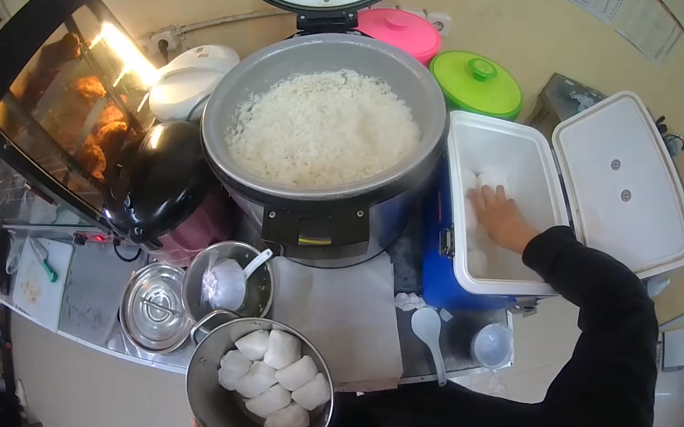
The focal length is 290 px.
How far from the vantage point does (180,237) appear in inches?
19.14

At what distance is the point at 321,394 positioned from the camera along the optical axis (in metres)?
0.42

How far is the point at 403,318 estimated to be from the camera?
54.8 cm

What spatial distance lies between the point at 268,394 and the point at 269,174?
38.1cm

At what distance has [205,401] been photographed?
363 millimetres

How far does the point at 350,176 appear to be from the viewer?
45.6 centimetres

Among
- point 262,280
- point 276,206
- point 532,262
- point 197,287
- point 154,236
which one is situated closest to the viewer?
point 276,206

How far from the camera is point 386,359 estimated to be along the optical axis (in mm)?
504

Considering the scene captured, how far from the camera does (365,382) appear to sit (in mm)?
484

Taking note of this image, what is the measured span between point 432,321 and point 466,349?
0.10m

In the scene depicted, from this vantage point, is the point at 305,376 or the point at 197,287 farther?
the point at 197,287

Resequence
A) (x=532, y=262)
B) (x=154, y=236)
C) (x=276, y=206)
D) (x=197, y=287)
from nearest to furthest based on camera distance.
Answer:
(x=276, y=206), (x=532, y=262), (x=154, y=236), (x=197, y=287)

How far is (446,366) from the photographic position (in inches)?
19.67

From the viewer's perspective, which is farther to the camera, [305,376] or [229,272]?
[229,272]

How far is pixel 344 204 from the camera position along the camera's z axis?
0.32m

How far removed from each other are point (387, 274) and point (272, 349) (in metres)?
0.28

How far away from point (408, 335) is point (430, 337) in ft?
0.16

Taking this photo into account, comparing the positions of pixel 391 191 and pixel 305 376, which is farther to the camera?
pixel 305 376

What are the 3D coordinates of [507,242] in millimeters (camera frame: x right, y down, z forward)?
(288, 48, 435)

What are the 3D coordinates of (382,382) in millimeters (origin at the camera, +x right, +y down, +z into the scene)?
(79, 331, 482)

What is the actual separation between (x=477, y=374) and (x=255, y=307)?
1.620ft

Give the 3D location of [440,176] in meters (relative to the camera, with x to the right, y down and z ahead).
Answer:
(0.166, -0.065, 0.461)

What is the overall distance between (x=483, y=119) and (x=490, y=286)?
0.983 feet
